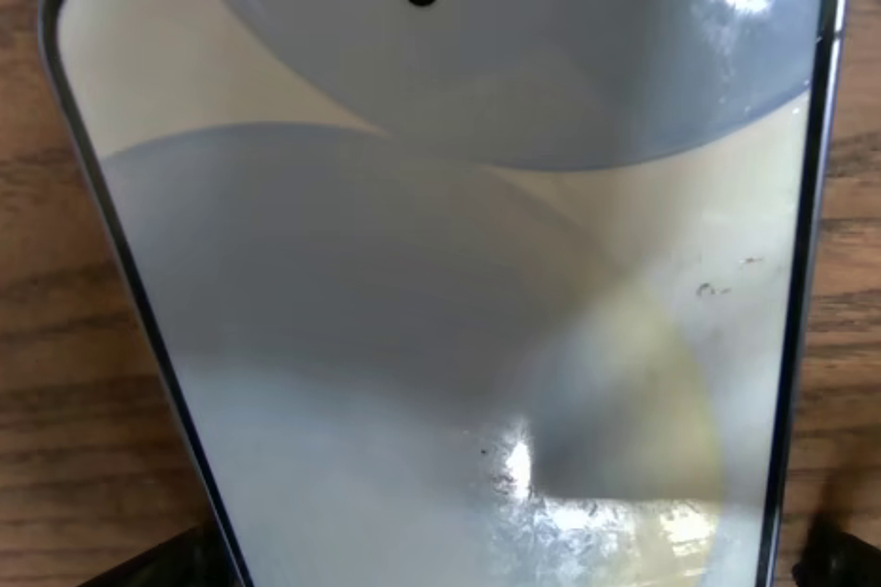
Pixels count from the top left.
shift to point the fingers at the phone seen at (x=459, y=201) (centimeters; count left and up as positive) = (0.6, 5.7)
